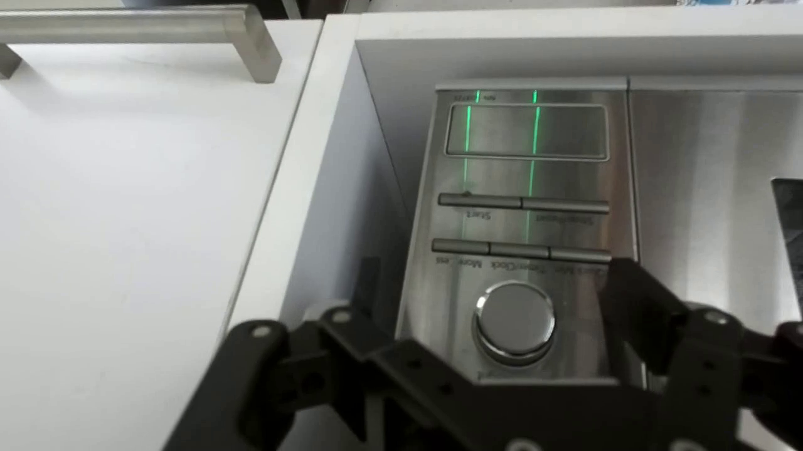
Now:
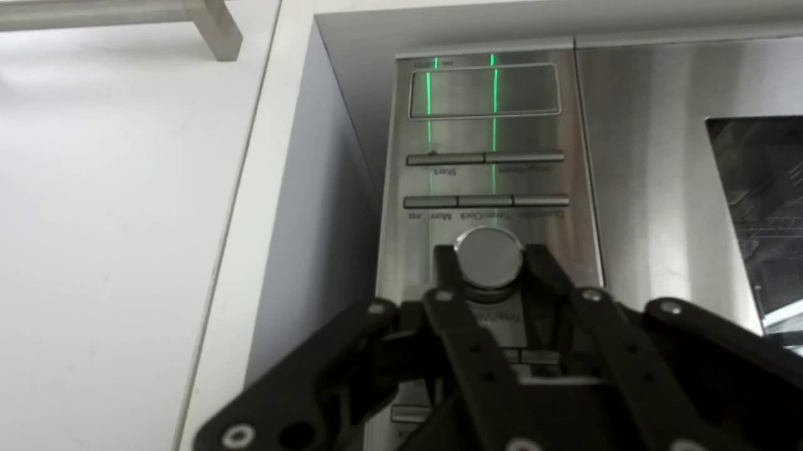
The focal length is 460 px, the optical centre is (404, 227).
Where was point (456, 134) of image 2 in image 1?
[493, 175]
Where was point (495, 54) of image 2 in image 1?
[541, 91]
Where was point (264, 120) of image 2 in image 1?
[295, 147]
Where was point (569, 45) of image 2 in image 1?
[623, 86]
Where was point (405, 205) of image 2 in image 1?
[433, 248]
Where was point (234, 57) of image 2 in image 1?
[272, 80]
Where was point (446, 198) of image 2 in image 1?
[477, 244]
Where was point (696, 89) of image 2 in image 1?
[760, 144]
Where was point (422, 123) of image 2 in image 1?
[458, 160]
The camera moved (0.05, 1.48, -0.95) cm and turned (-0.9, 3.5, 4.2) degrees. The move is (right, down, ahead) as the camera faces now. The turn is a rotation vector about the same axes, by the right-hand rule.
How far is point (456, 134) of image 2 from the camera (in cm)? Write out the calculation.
Match in image 1: (493, 175)
Lens distortion: small
Corrected for the turn = (493, 175) rotated by (0.9, -3.5, -4.2) degrees = (460, 163)
Shift in y = 163 − 134 = 29 px
Pixels from centre = 163 − 227 = -64 px
Depth = (focal length × move down − pixels from centre × move ahead) ÷ shift = (460 × 1.48 − (-64) × (-0.95)) ÷ 29 = (680.8 − 60.8) ÷ 29 = 620 ÷ 29 = 21.4 cm
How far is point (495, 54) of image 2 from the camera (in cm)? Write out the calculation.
Match in image 1: (541, 91)
Lens distortion: small
Corrected for the turn = (541, 91) rotated by (0.9, -3.5, -4.2) degrees = (501, 77)
Shift in y = 77 − 54 = 23 px
Pixels from centre = 77 − 227 = -150 px
Depth = (focal length × move down − pixels from centre × move ahead) ÷ shift = (460 × 1.48 − (-150) × (-0.95)) ÷ 23 = (680.8 − 142.5) ÷ 23 = 538.3 ÷ 23 = 23.4 cm
